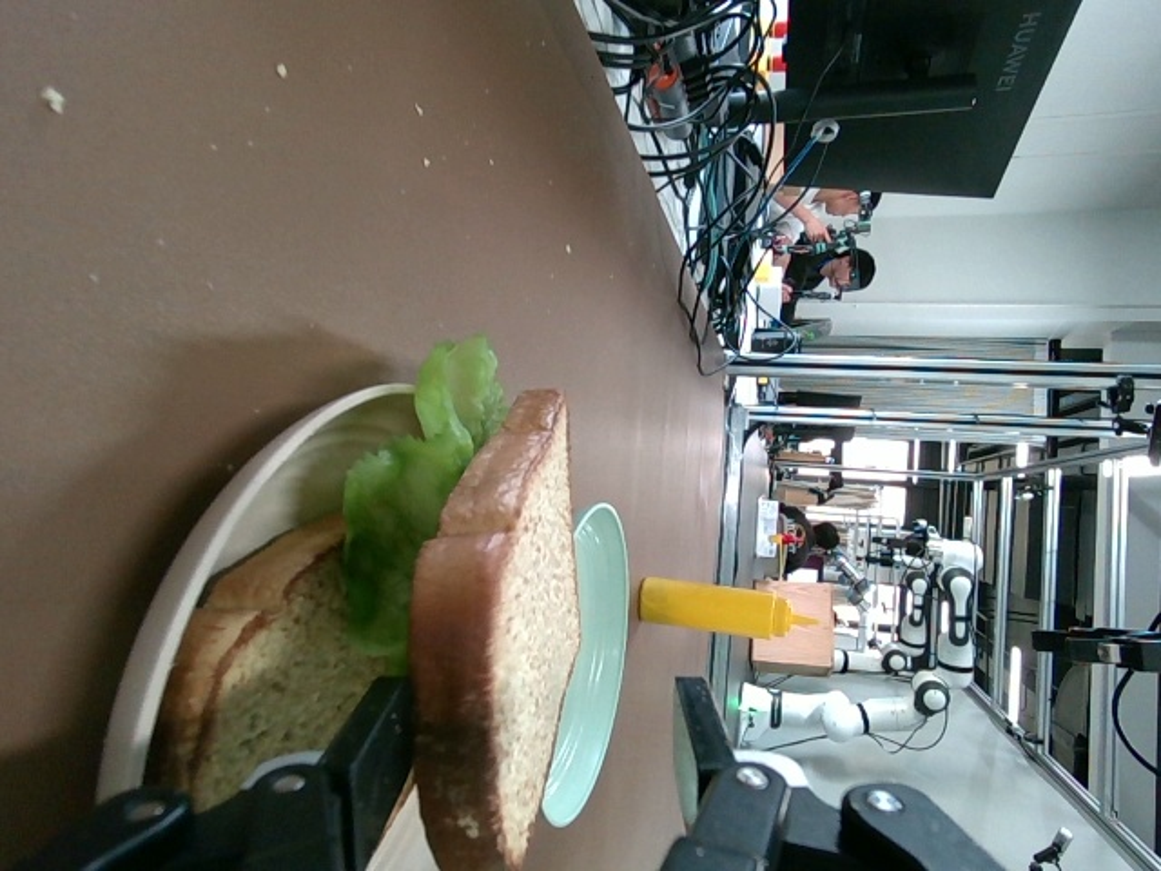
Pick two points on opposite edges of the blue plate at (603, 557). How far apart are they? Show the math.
Physical size: about 19.8 cm
Opposite edges: (573, 819), (609, 507)
Size in pixels = sqrt((609 - 573)^2 + (819 - 507)^2) = 314 px
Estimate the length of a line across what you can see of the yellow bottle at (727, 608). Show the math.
Physical size: about 4.8 cm
Opposite edges: (725, 632), (730, 589)
Size in pixels = sqrt((730 - 725)^2 + (632 - 589)^2) = 43 px
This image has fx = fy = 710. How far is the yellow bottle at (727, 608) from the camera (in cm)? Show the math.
Distance from the camera = focal length * physical size / size in pixels = 710 * 4.8 / 43 = 79.3 cm
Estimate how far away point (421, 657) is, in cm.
14.8
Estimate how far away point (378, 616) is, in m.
0.207
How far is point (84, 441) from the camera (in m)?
0.150
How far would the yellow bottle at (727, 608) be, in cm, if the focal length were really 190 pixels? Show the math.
Distance from the camera = focal length * physical size / size in pixels = 190 * 4.8 / 43 = 21.2 cm
